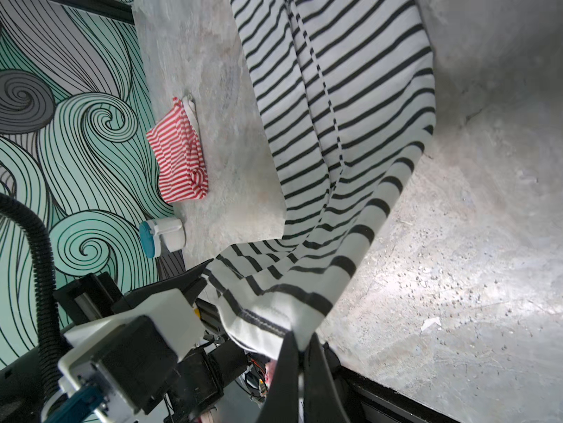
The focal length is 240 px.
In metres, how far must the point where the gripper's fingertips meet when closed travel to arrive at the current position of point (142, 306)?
0.094

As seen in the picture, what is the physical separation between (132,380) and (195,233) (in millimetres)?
488

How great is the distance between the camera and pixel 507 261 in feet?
0.524

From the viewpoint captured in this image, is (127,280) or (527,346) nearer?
(527,346)

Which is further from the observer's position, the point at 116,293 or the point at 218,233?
the point at 218,233

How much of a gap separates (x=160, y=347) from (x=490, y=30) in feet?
0.872

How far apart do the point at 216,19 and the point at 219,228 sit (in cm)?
33.0

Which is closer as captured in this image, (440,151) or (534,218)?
(534,218)

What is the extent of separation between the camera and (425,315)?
0.690 ft

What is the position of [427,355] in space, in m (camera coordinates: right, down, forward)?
(0.139, 0.127, 0.216)

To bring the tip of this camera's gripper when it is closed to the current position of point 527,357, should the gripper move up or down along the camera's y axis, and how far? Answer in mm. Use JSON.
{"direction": "down", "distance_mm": 51}

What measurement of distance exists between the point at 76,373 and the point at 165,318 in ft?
0.122

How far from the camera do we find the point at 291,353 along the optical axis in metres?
0.080

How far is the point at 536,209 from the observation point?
0.471 ft

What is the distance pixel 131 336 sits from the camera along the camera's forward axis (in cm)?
11.7

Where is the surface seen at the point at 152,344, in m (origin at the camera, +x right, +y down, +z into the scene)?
(-0.062, 0.061, 0.122)

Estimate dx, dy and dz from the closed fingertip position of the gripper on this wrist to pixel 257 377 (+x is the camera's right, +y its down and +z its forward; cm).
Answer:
(-4.9, 24.1, 35.8)

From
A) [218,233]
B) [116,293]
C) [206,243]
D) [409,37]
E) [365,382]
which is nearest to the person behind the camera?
[409,37]

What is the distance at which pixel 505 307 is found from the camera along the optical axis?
165 mm

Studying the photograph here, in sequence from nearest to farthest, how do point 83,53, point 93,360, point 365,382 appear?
1. point 93,360
2. point 365,382
3. point 83,53

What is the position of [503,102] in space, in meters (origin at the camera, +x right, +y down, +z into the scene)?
(0.149, -0.068, 0.147)

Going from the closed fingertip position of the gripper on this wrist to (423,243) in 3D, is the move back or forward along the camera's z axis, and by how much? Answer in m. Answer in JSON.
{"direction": "forward", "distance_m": 0.106}

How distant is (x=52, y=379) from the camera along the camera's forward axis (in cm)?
15.2

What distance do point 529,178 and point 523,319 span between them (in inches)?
3.75

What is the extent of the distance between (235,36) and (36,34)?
0.534 meters

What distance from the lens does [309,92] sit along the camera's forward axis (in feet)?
0.834

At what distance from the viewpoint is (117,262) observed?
2.068ft
